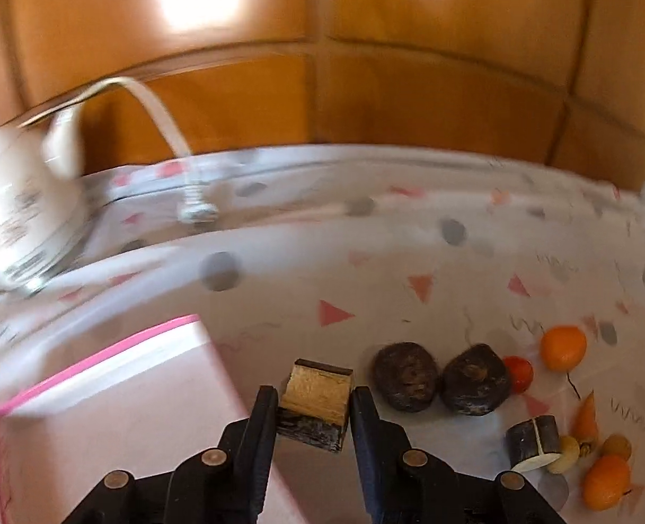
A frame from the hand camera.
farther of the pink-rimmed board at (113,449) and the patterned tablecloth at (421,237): the patterned tablecloth
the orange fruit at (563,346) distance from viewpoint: 19.1 cm
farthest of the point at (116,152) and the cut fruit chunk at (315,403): the point at (116,152)
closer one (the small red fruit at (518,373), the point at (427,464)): the point at (427,464)
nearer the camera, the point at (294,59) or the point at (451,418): the point at (451,418)
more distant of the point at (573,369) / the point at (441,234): the point at (441,234)
